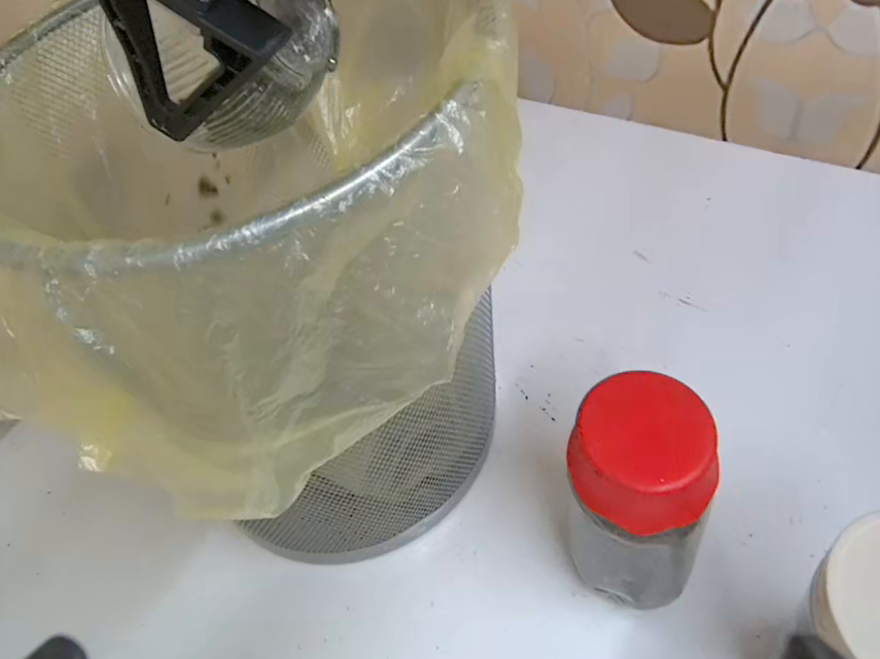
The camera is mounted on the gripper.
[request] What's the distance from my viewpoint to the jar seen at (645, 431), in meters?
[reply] ~0.322 meters
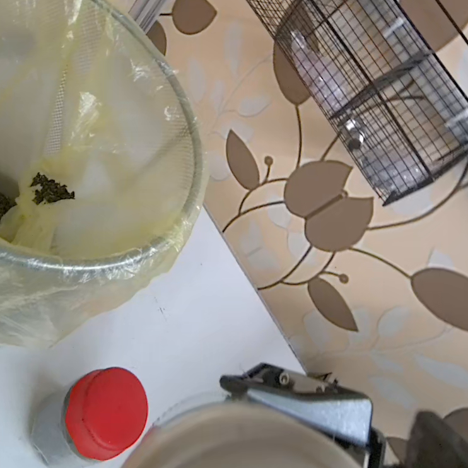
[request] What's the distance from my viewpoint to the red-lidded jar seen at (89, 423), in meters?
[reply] ~0.356 meters
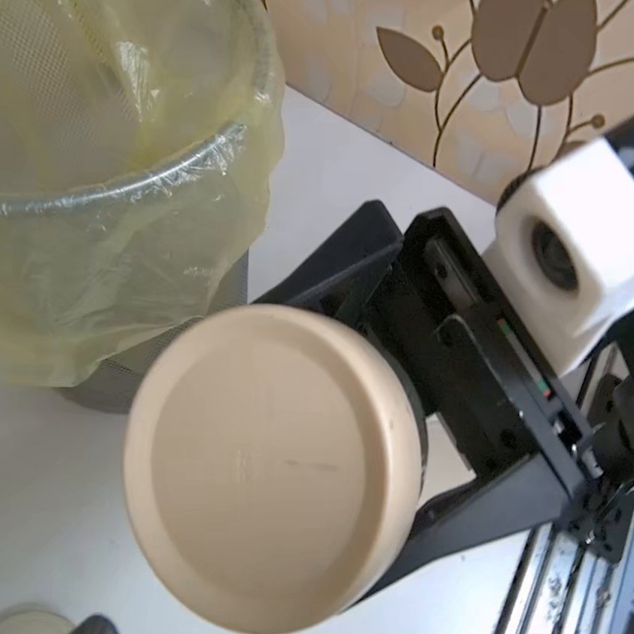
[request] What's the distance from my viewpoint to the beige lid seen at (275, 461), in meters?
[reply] ~0.128 meters
